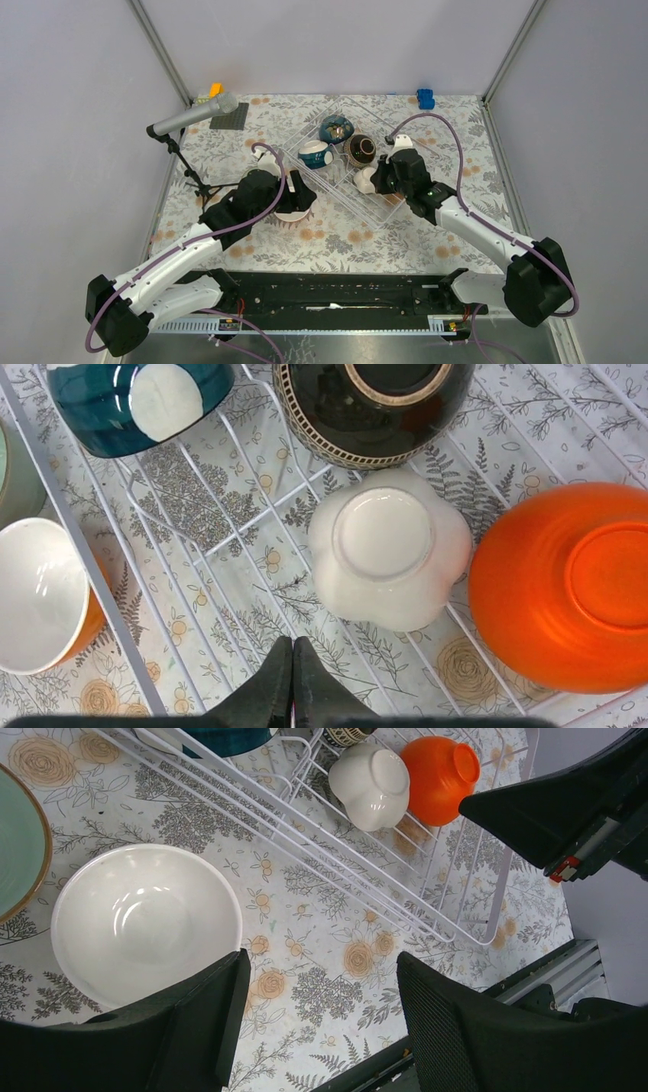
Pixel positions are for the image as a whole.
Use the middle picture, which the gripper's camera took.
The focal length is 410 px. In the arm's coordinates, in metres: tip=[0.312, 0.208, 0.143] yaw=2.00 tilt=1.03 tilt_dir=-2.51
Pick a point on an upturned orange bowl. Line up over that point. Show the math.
Upturned orange bowl: at (591, 586)
Where the gripper would land: (358, 644)
Error right in the image ≈ 0.115 m
Error up in the image ≈ 0.025 m
Image right, in the arm's axes = (cos(yaw), sin(yaw)) = (cos(2.00), sin(2.00)) = (-0.416, 0.909)
Image up, in the arm's axes = (-sin(yaw), cos(yaw)) = (-0.909, -0.416)
Move = error right · image right + error up · image up = 0.115 · (-0.416, 0.909) + 0.025 · (-0.909, -0.416) = (-0.071, 0.094) m
Goal = tip + move = (0.312, 0.208) + (-0.071, 0.094) = (0.241, 0.302) m
Distance to move = √((-0.071)² + 0.094²) = 0.118 m
Lined up before moving (within 0.02 m)? 0.118 ≥ 0.02, so no
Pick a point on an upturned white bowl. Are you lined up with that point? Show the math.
Upturned white bowl: at (389, 548)
Where the gripper would land: (358, 644)
Error right in the image ≈ 0.030 m
Error up in the image ≈ 0.050 m
Image right, in the arm's axes = (cos(yaw), sin(yaw)) = (cos(2.00), sin(2.00)) = (-0.416, 0.909)
Image up, in the arm's axes = (-sin(yaw), cos(yaw)) = (-0.909, -0.416)
Move = error right · image right + error up · image up = 0.030 · (-0.416, 0.909) + 0.050 · (-0.909, -0.416) = (-0.058, 0.006) m
Goal = tip + move = (0.312, 0.208) + (-0.058, 0.006) = (0.254, 0.214) m
Distance to move = √((-0.058)² + 0.006²) = 0.058 m
Lined up (within 0.02 m)? 0.058 ≥ 0.02, so no
